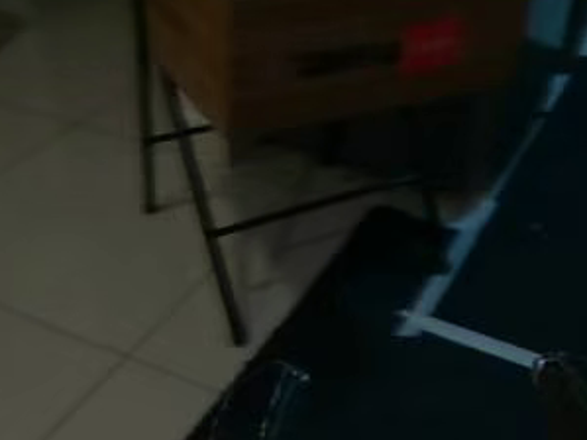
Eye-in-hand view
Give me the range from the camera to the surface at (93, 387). 1.177 m.
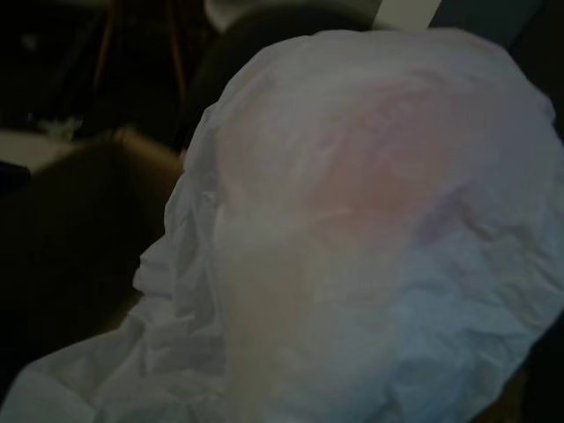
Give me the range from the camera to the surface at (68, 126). 1.081 m.
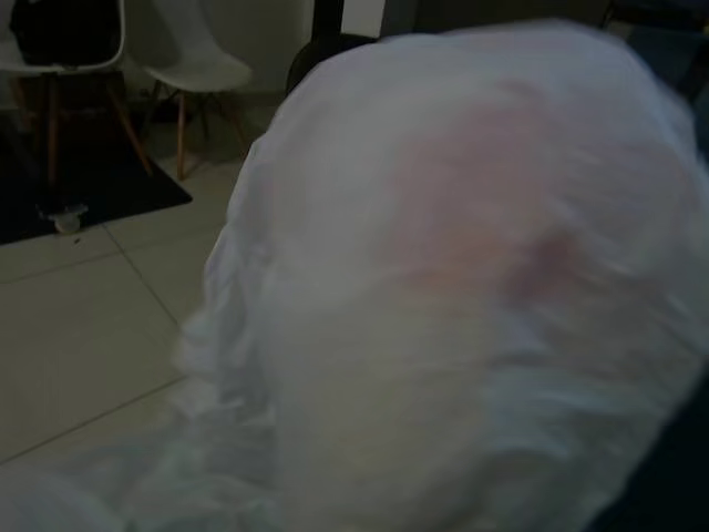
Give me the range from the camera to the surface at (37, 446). 0.872 m.
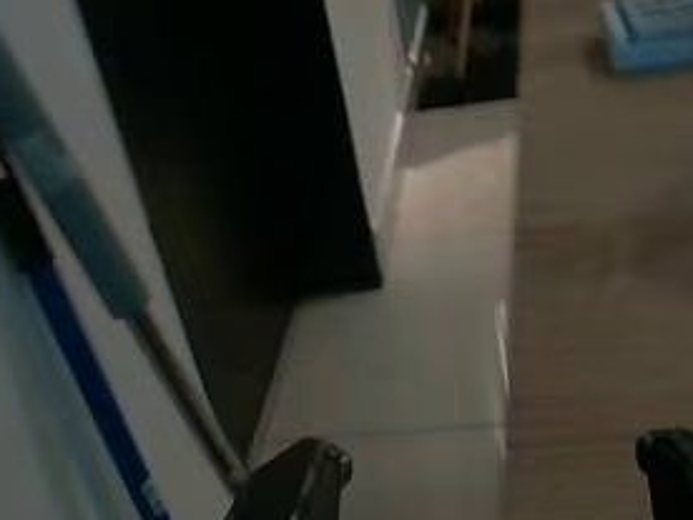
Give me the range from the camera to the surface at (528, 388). 0.295 m.
